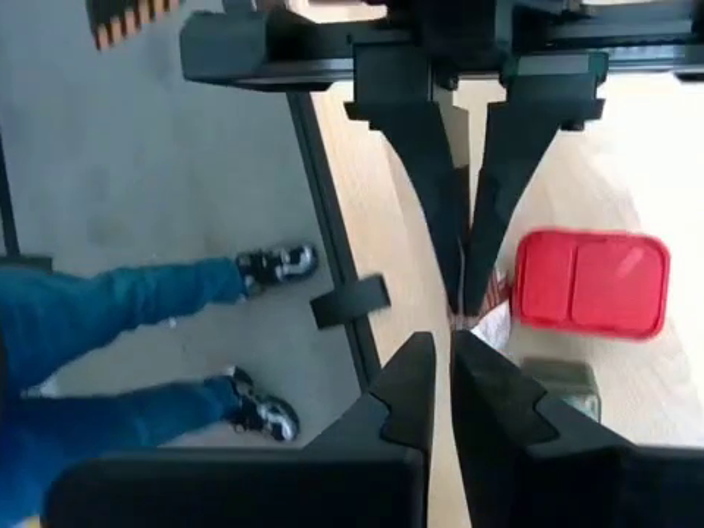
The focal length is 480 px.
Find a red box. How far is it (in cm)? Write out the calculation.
Pixel: (590, 282)
Opposite edges: (582, 333), (594, 231)
Span in the image = √((594 - 582)² + (333 - 231)²) = 103 px
Physical span ≈ 4.7 cm
Distance from the camera = focal length · physical span / span in the image = 480 · 4.7 / 103 = 21.9 cm
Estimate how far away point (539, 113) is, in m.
0.126
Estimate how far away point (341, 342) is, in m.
1.246
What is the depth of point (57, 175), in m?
1.645
